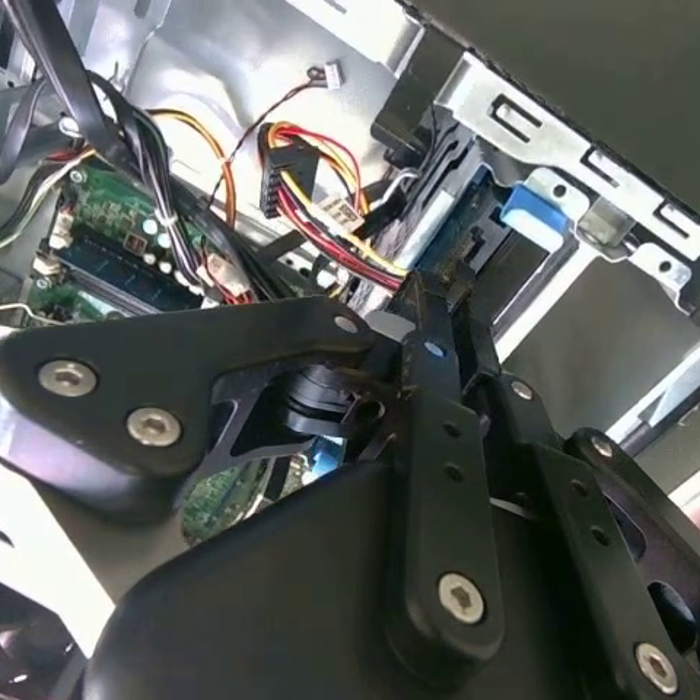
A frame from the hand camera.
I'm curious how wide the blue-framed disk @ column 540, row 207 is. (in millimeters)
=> 10 millimeters
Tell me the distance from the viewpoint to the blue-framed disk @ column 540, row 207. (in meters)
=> 0.147 meters
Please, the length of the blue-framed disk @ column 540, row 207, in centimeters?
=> 1.8 centimeters
